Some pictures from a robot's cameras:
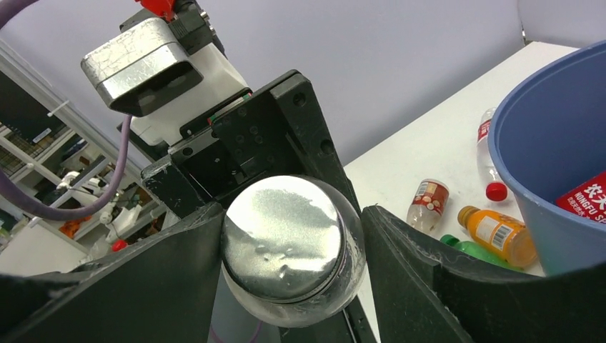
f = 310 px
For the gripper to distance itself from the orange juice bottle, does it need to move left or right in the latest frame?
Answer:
left
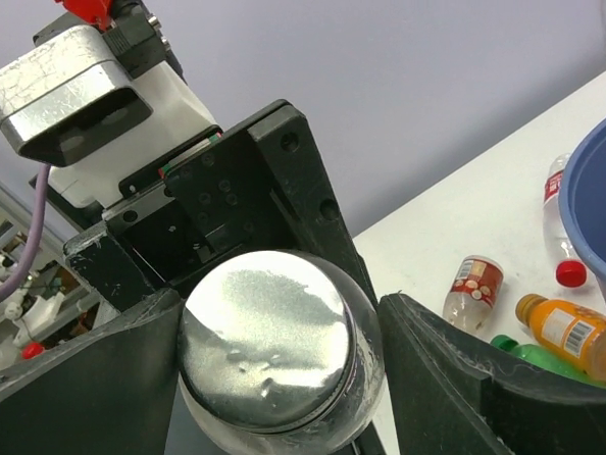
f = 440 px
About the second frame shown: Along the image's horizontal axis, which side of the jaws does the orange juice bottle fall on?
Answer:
right
